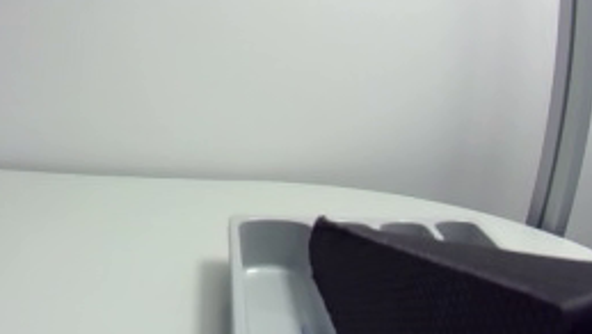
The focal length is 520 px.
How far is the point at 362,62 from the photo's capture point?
0.839 meters

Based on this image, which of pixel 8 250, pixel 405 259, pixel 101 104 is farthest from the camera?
pixel 101 104

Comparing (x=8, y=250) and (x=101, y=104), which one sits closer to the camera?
(x=8, y=250)

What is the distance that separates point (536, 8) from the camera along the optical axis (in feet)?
2.929

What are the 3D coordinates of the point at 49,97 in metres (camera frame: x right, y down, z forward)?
(-0.379, -0.105, 0.733)

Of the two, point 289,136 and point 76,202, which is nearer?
point 76,202

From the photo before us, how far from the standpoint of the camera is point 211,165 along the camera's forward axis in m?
0.833

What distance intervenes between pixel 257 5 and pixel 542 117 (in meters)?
0.618

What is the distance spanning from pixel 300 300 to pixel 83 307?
205mm

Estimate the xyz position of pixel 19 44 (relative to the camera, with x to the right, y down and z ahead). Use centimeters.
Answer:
(-41.8, -18.4, 69.6)

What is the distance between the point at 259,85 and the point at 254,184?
0.504ft

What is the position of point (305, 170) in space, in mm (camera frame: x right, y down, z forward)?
(16, 6, 874)

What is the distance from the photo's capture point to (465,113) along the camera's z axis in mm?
917

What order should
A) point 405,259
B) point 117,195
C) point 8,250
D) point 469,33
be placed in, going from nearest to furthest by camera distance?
point 405,259, point 8,250, point 117,195, point 469,33

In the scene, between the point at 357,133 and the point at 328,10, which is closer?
the point at 328,10

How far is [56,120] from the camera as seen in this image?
0.748 m

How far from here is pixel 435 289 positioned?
0.071 meters

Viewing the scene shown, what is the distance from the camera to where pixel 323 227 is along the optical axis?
0.105 m

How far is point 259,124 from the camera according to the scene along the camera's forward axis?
83.0 cm

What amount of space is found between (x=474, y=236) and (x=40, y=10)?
26.63 inches

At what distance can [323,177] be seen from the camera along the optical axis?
0.886m

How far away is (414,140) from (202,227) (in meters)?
0.441

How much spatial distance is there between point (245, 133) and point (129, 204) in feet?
0.776
